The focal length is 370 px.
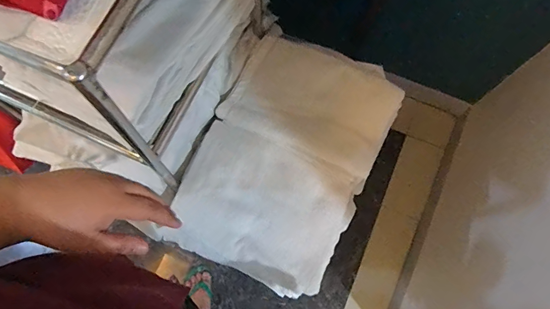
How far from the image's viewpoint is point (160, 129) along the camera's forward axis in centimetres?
56.6

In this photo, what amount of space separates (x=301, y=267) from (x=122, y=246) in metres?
0.367

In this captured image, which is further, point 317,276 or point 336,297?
point 336,297

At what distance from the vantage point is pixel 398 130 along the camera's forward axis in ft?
4.837

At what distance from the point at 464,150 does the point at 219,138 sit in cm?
91.4

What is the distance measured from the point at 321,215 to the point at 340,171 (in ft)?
0.310

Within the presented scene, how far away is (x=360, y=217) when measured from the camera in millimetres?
1315

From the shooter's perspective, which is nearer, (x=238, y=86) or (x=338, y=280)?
(x=238, y=86)

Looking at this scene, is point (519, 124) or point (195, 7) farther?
point (519, 124)

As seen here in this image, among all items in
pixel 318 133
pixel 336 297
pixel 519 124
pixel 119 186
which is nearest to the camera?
pixel 119 186

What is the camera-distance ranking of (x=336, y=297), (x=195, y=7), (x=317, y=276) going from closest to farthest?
1. (x=195, y=7)
2. (x=317, y=276)
3. (x=336, y=297)

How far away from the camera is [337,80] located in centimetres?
79.8

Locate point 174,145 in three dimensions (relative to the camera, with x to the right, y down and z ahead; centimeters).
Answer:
(-17.8, -1.7, 65.8)

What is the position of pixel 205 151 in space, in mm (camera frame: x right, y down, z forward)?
(-135, -6, 728)

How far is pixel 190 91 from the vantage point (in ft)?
1.940

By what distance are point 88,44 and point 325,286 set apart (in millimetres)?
1174

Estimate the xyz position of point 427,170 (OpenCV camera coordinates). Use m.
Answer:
(0.599, 0.065, 1.488)

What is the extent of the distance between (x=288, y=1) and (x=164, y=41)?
54.2 centimetres

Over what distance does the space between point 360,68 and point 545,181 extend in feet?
1.502

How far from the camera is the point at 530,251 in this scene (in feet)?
2.467

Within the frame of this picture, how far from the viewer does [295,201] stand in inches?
27.59

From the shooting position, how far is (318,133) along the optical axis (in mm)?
756

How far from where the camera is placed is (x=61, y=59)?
31.6 cm
